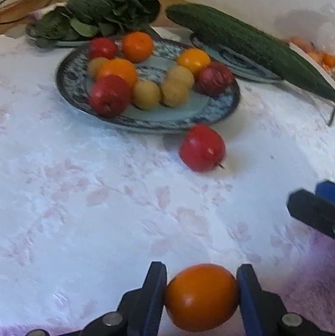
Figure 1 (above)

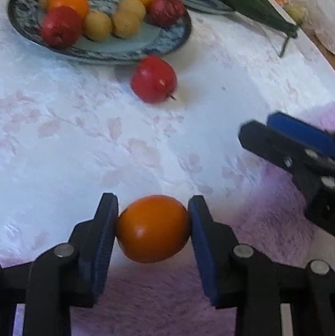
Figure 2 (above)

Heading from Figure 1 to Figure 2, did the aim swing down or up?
down

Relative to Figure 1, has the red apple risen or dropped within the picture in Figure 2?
risen

